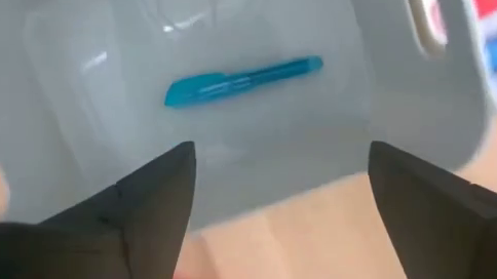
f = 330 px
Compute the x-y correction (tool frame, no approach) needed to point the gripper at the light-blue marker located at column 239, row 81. Move the gripper 1.9 cm to the left and 0.0 cm up.
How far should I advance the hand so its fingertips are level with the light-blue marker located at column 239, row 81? Around 8.1 cm forward.
